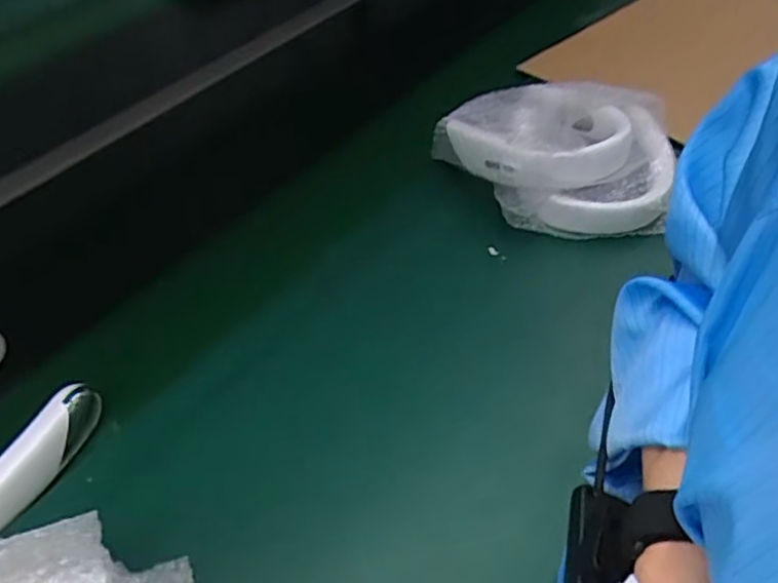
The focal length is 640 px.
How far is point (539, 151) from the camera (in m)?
0.728
